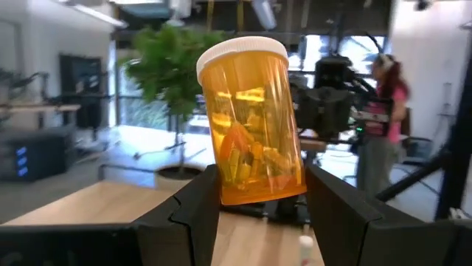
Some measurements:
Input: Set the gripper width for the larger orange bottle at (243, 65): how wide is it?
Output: around 3.7 cm
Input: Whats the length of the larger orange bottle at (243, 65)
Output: around 6.8 cm
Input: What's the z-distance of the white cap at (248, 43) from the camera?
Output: around 9.8 cm
